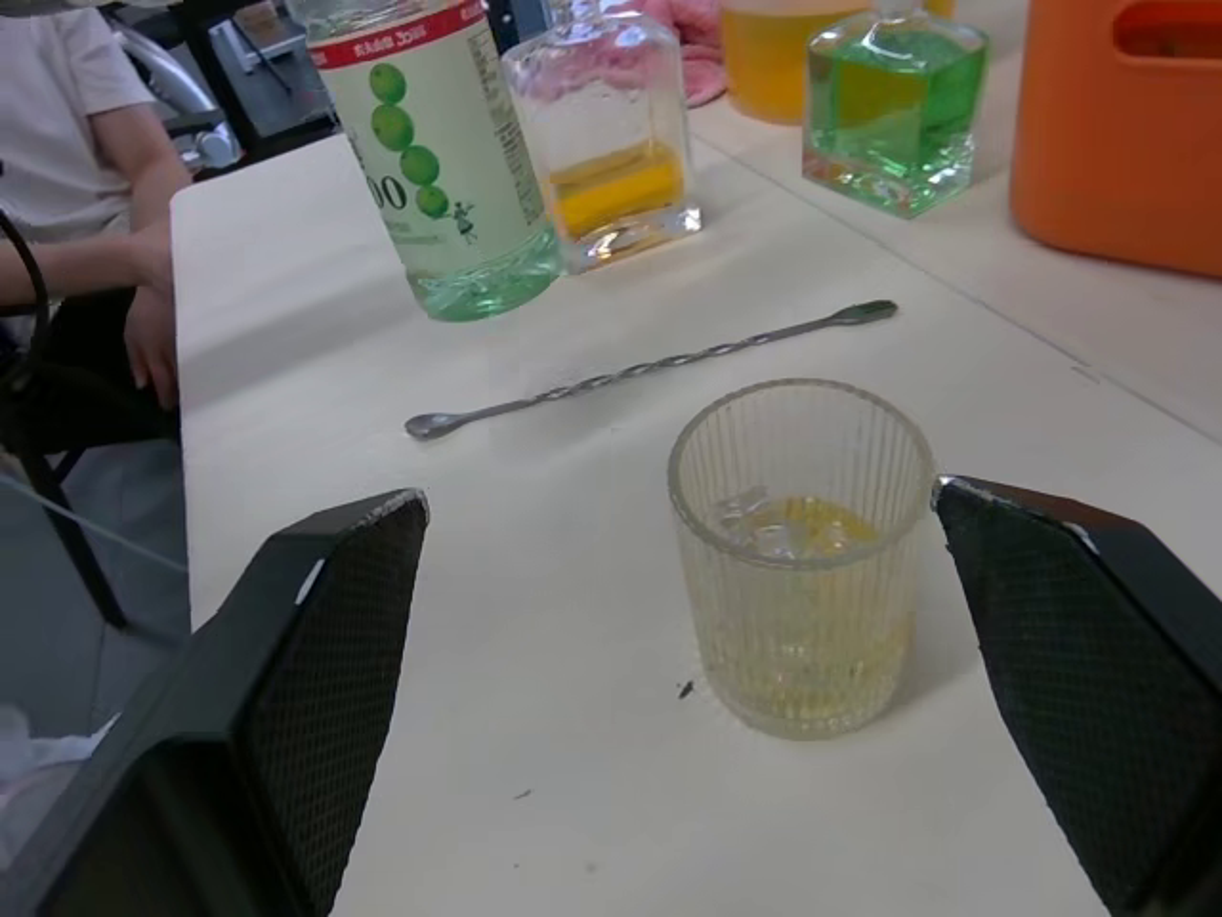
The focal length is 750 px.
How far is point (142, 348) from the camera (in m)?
0.909
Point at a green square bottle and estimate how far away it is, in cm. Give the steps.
Pixel: (892, 71)
Endpoints: (809, 94), (974, 117)
Size in pixels = √((974 - 809)² + (117 - 94)²) = 167 px
True size ≈ 9.1 cm
Depth = focal length · true size / size in pixels = 750 · 9.1 / 167 = 40.9 cm
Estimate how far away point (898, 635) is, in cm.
20.7
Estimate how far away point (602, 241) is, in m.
0.438
